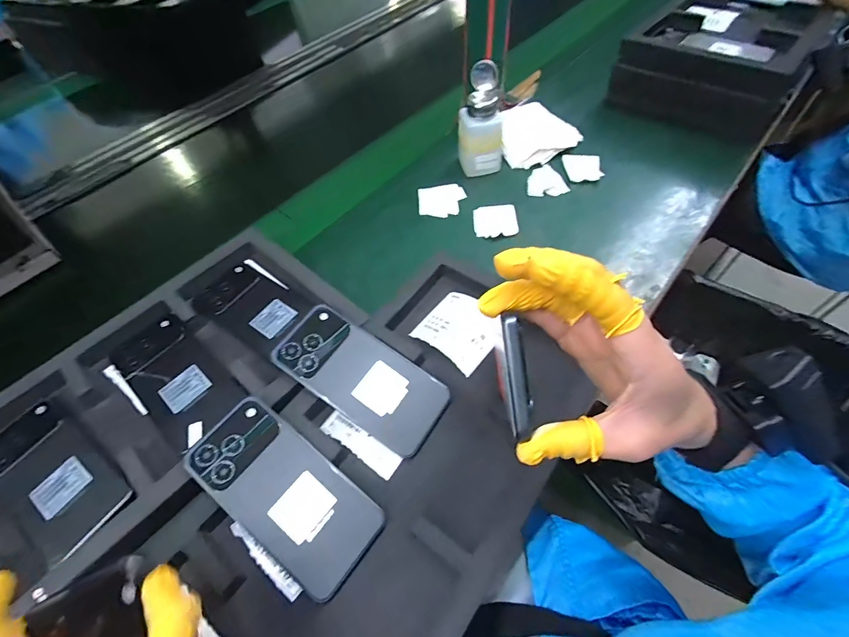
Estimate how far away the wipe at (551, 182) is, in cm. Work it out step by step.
Opposite edges: (526, 190), (570, 190)
Physical span across the view ≈ 6.2 cm
Apparent span = 570 - 526 = 44 px
Focal length ≈ 390 px
Depth = focal length × physical span / apparent span = 390 × 6.2 / 44 = 55.0 cm
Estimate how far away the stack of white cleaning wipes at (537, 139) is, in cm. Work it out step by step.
Opposite edges: (502, 136), (583, 137)
Physical span across the view ≈ 12.5 cm
Apparent span = √((583 - 502)² + (137 - 136)²) = 81 px
Depth = focal length × physical span / apparent span = 390 × 12.5 / 81 = 60.2 cm
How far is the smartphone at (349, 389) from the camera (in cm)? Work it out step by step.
Opposite edges: (293, 328), (433, 428)
Physical span across the view ≈ 16.3 cm
Apparent span = √((433 - 293)² + (428 - 328)²) = 172 px
Depth = focal length × physical span / apparent span = 390 × 16.3 / 172 = 37.0 cm
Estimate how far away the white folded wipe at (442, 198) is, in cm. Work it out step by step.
Opposite edges: (418, 204), (466, 197)
Physical span across the view ≈ 6.9 cm
Apparent span = √((466 - 418)² + (204 - 197)²) = 49 px
Depth = focal length × physical span / apparent span = 390 × 6.9 / 49 = 54.9 cm
